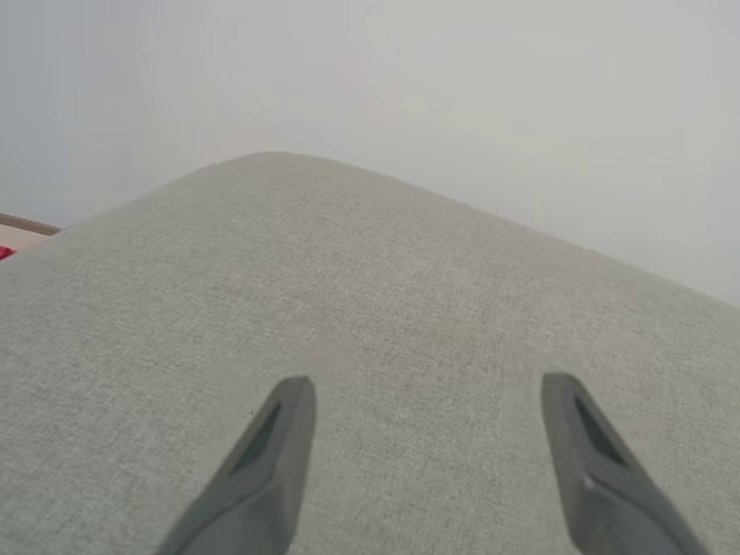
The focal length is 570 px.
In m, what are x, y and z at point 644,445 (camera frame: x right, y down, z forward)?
(0.135, 0.082, 0.259)

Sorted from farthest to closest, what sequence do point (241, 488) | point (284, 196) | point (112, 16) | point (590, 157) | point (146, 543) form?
1. point (112, 16)
2. point (590, 157)
3. point (284, 196)
4. point (146, 543)
5. point (241, 488)

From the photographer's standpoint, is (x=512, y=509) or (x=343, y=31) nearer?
(x=512, y=509)

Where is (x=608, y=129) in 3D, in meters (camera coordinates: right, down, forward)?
(0.265, -0.164, 0.620)

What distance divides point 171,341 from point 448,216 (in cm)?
25.4

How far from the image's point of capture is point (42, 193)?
905mm

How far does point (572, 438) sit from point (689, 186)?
0.63m

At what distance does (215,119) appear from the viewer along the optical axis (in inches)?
31.22

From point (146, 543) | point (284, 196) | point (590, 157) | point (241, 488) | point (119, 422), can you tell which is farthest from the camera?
point (590, 157)

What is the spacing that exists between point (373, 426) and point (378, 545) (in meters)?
0.06

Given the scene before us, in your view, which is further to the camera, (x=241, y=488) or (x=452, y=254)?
(x=452, y=254)

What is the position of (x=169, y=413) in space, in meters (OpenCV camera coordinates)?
(-0.083, 0.057, 0.245)

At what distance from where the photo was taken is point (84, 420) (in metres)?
0.24

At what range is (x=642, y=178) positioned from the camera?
2.052ft

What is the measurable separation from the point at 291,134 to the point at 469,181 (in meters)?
0.24

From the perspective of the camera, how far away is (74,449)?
0.23 m

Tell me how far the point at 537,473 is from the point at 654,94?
0.50 meters

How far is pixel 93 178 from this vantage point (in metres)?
0.90

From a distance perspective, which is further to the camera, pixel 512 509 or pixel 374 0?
pixel 374 0

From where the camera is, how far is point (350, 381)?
0.890 ft

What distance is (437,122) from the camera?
68.8 centimetres

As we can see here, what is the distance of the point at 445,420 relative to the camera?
25.8cm

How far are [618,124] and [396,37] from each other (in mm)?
265
